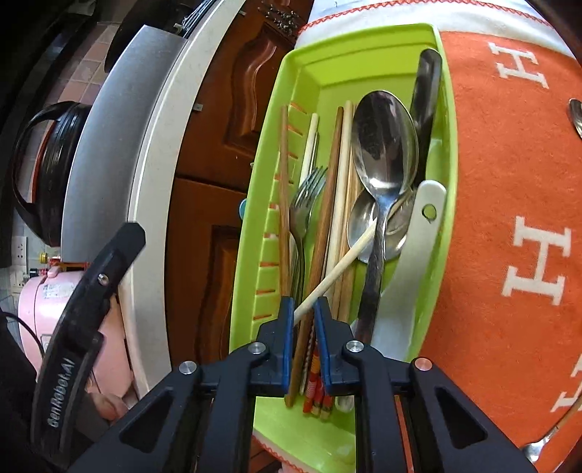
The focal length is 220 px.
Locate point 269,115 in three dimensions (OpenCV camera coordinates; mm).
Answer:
(-20, -86, 124)

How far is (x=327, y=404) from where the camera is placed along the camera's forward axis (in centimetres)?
13.1

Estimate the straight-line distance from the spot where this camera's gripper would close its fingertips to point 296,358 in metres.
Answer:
0.041

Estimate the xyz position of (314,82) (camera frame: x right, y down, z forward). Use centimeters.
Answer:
(1.0, -13.2, 14.0)

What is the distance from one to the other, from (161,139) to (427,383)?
0.266 metres

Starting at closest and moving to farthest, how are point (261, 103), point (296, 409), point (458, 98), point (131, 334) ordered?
point (458, 98) → point (296, 409) → point (131, 334) → point (261, 103)

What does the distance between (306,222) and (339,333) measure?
0.080 metres

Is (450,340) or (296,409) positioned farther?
(296,409)

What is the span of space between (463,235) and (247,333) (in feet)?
0.490

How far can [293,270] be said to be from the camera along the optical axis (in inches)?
5.80

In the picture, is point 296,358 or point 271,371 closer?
point 271,371

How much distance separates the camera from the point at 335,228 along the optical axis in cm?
13.0

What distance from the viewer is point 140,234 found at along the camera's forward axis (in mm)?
100

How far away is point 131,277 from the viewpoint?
0.170 m

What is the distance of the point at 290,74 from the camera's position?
0.125 m

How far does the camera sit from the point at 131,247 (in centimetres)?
9.4

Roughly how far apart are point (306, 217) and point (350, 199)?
0.106ft

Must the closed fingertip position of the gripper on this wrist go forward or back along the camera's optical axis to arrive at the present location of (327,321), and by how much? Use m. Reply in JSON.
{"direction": "back", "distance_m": 0.033}

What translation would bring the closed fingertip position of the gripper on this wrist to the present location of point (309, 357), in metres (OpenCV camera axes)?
(0.004, 0.036, 0.009)

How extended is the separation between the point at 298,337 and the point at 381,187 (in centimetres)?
10.5

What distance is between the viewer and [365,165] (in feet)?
0.344

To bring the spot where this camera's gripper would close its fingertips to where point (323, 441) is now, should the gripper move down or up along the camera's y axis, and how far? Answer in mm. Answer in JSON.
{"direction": "down", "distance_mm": 123}

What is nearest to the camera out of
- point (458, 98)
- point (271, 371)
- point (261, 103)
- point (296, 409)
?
point (271, 371)

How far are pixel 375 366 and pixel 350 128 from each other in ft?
0.437

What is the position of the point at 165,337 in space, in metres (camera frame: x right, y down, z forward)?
(-0.151, 0.097, 0.201)

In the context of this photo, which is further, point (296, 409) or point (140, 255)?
point (140, 255)

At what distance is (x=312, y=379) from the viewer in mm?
133
